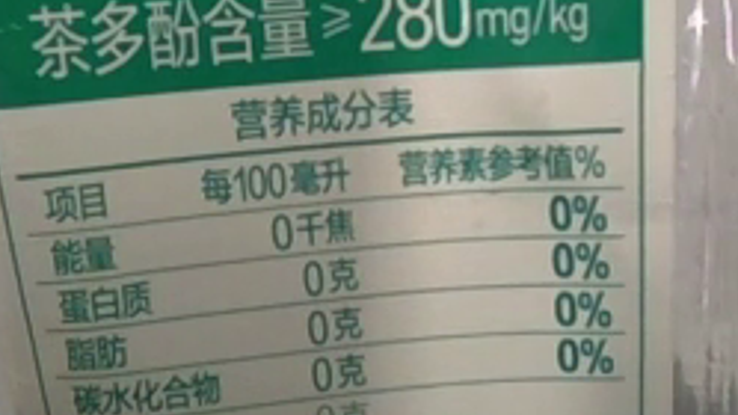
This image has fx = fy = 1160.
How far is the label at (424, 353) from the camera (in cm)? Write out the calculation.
True span ≈ 4.1 cm
Edge pixels: (16, 357), (668, 351)
Apparent span = √((668 − 16)² + (357 − 351)²) = 652 px
Distance from the camera = focal length × true span / apparent span = 1160 × 4.1 / 652 = 7.3 cm
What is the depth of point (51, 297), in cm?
7.1
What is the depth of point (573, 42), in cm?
6.9
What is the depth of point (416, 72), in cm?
6.9
